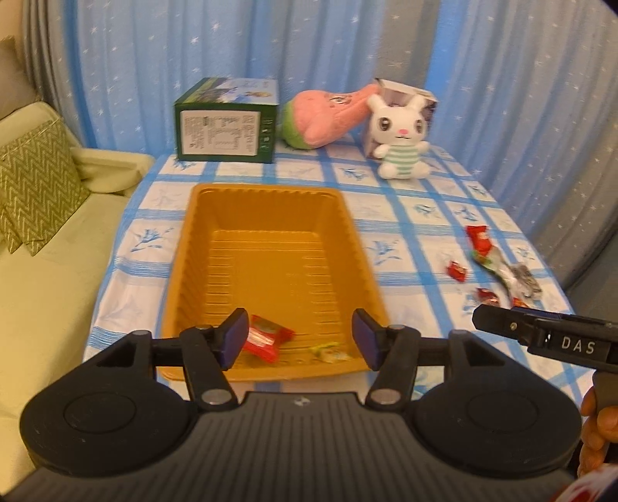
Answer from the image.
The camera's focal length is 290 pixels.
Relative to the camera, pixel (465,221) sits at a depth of 53 cm.
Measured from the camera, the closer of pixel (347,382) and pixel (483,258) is pixel (347,382).
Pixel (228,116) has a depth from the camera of 50 cm.
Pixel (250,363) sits 28 cm from the camera.
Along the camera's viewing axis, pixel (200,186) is 38 cm out.
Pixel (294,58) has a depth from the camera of 73 cm.
